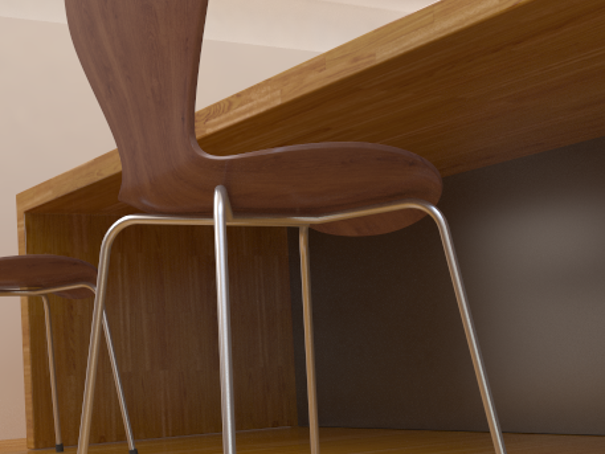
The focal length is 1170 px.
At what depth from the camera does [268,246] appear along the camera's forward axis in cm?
311

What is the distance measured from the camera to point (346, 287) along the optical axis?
2910mm

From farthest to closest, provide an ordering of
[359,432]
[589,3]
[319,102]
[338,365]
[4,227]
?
[4,227] > [338,365] > [359,432] > [319,102] > [589,3]

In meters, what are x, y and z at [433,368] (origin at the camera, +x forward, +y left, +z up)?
(2.61, -0.29, -0.32)

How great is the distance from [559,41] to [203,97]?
7.61ft

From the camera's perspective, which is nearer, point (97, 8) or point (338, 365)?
point (97, 8)

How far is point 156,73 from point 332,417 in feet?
5.87

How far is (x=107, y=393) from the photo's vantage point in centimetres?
282

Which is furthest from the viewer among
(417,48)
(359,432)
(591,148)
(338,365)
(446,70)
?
(338,365)

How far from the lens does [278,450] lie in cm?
227

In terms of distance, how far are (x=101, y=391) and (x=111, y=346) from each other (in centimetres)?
55

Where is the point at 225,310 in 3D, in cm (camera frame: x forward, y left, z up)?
(117, 8, -8)

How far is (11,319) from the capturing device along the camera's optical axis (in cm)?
331

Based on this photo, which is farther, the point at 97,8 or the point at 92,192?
the point at 92,192

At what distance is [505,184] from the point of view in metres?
2.43

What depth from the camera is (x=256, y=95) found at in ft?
6.06

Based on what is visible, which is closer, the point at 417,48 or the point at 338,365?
the point at 417,48

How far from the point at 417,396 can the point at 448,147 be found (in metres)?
0.69

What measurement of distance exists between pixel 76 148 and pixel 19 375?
0.69m

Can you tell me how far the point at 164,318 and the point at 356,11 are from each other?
1860 millimetres

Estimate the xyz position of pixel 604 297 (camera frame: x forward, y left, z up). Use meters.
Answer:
(2.19, -0.56, -0.13)

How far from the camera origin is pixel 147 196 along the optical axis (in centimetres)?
139

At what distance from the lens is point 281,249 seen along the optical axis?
313cm
